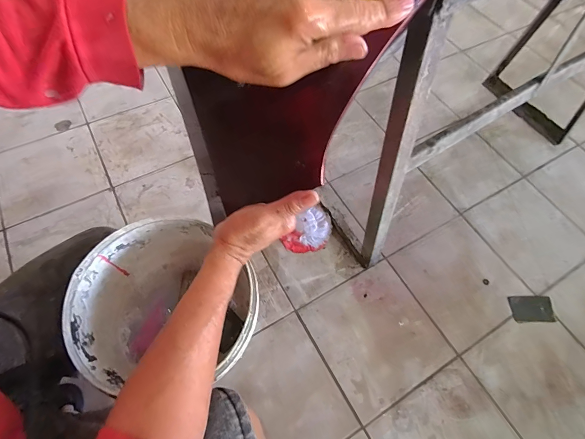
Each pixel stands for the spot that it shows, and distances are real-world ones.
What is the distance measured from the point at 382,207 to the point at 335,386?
1.384ft

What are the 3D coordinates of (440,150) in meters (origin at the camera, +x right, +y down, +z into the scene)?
(0.303, -0.141, 0.643)

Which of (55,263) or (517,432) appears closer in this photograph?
(55,263)

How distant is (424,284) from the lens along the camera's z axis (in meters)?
0.87

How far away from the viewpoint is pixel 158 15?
0.730 feet

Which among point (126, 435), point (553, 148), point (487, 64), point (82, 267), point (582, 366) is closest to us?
point (126, 435)

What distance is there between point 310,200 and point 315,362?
567 millimetres

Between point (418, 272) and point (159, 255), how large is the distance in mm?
678

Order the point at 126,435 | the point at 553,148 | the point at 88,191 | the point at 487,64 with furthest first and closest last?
the point at 487,64
the point at 553,148
the point at 88,191
the point at 126,435

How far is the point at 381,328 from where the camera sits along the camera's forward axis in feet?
2.61

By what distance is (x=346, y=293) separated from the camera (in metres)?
0.84

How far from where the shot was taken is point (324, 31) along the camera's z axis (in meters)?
0.22

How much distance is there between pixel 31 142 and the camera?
1019 millimetres

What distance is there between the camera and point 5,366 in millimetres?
452

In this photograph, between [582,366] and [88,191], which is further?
[88,191]

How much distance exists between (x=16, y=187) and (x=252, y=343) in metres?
0.84

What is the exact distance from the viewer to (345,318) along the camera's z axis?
0.81m

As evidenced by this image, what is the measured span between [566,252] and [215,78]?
1.09m

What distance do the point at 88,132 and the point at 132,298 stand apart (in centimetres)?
68.8

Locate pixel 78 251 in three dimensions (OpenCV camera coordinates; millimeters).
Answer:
(-400, 61, 586)

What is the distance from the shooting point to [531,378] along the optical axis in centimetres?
76.2

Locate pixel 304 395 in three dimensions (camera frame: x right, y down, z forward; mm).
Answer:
(27, 406, 725)

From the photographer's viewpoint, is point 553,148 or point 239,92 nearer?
point 239,92
